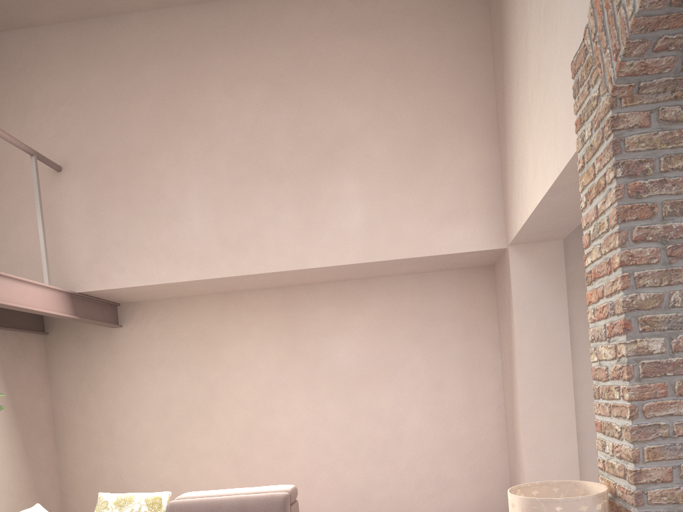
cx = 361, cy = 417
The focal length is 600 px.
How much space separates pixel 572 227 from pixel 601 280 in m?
1.78

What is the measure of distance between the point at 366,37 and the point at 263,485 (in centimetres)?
363

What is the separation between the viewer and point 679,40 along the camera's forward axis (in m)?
1.92

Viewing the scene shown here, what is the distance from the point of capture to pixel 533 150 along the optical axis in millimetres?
3349

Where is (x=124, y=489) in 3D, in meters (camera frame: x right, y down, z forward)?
(-2.15, 0.65, 5.47)

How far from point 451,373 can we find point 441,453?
27.6 inches

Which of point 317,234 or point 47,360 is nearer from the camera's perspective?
point 317,234

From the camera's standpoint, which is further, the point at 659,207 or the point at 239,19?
the point at 239,19

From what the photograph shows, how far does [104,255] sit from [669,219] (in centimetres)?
402

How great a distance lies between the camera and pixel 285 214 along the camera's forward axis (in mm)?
4532

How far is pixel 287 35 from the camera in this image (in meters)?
4.46

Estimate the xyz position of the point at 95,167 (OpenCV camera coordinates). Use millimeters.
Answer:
(-2038, -1913, 4627)

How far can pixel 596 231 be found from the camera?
7.72 feet

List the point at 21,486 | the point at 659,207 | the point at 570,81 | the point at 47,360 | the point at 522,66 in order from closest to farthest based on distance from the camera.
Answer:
1. the point at 659,207
2. the point at 570,81
3. the point at 522,66
4. the point at 21,486
5. the point at 47,360

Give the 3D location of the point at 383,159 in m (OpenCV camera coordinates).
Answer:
(0.16, -1.90, 4.45)

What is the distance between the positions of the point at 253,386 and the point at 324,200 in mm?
1713

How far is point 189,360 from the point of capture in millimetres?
5354

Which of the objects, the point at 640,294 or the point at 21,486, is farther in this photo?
the point at 21,486

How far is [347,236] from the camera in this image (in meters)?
4.51

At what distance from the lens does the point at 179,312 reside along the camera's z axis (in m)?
5.34

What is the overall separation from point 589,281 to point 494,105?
99.7 inches

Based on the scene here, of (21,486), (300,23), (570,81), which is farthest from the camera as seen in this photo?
(21,486)

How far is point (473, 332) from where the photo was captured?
514 centimetres
